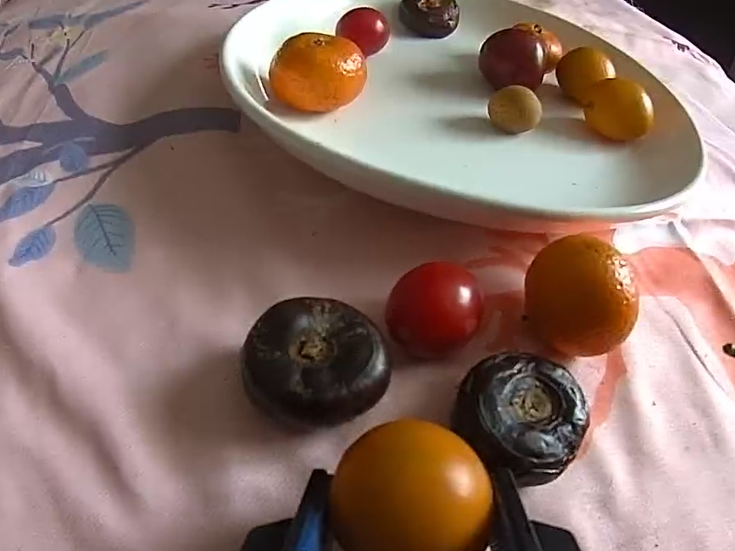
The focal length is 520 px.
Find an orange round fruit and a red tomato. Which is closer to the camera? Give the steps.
Orange round fruit: at (410, 498), depth ~ 10.0 cm
Red tomato: at (434, 311), depth ~ 15.3 cm
Depths: 10.0 < 15.3
Closer: orange round fruit
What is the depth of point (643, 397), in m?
0.17
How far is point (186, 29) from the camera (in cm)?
27.7
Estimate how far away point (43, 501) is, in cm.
11.9
